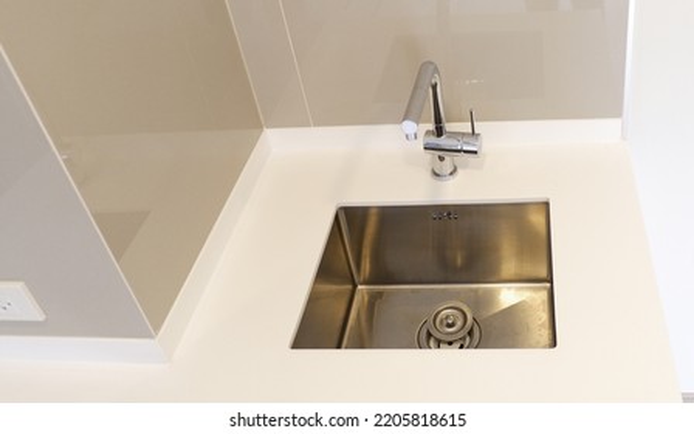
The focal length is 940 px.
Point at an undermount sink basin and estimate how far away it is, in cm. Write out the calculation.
Position in the image: (434, 279)
Endpoints: (310, 292), (549, 267)
Apparent span = √((549 − 310)² + (292 − 267)²) = 240 px
True span ≈ 43.7 cm
Depth = focal length × true span ÷ apparent span = 940 × 43.7 ÷ 240 = 171.2 cm
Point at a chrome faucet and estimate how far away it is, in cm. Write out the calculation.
Position in the image: (437, 132)
Endpoints: (420, 67), (456, 171)
Apparent span = √((456 − 420)² + (171 − 67)²) = 110 px
True span ≈ 18.9 cm
Depth = focal length × true span ÷ apparent span = 940 × 18.9 ÷ 110 = 161.5 cm
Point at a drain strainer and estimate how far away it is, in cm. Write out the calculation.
Position in the image: (450, 327)
Endpoints: (417, 334), (477, 324)
Apparent span = √((477 − 417)² + (334 − 324)²) = 61 px
True span ≈ 10.9 cm
Depth = focal length × true span ÷ apparent span = 940 × 10.9 ÷ 61 = 168.0 cm
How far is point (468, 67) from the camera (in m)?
1.67
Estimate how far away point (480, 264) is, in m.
1.75
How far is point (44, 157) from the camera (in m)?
1.25
